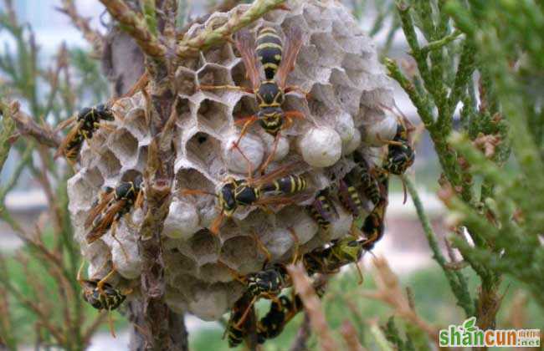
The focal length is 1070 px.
camera range to the hexagonal cell at x=242, y=255	149 mm
line length the hexagonal cell at x=242, y=255 to the green plant stem at x=437, y=254	33 mm
depth to the green plant stem at x=437, y=254	164 mm
